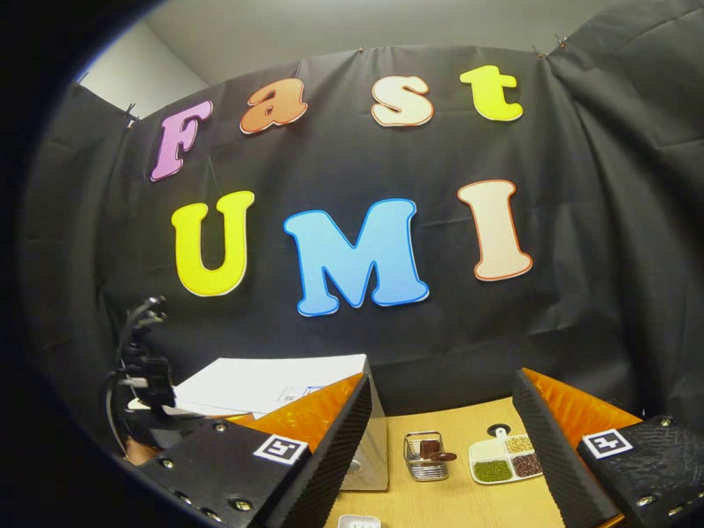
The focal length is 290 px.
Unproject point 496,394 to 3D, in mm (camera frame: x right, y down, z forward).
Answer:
(366, 419, 622)

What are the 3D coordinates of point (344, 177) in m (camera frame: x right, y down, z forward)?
(-0.030, -0.260, 0.727)

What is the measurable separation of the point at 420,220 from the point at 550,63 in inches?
35.65

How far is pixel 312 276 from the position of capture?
28.78 inches

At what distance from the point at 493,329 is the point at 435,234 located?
0.33 m

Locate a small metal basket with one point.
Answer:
(427, 456)

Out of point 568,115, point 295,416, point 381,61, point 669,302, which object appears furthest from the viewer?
point 381,61

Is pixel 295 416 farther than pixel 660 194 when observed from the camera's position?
No

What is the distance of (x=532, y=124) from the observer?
2.138 ft

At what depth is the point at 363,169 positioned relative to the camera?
722 millimetres

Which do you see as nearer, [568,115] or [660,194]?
[660,194]

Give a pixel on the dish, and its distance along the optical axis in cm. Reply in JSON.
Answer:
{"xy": [506, 458], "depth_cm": 36.2}

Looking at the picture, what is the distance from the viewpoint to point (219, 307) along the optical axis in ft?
2.48

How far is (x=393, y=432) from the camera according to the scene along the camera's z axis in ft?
1.90

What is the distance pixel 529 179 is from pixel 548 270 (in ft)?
1.01

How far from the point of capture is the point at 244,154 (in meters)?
0.76

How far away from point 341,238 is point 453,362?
0.47m

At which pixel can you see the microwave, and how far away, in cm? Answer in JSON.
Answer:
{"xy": [272, 385], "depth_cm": 50.2}

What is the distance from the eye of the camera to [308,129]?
0.74 meters

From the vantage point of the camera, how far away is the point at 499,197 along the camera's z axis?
0.67 m
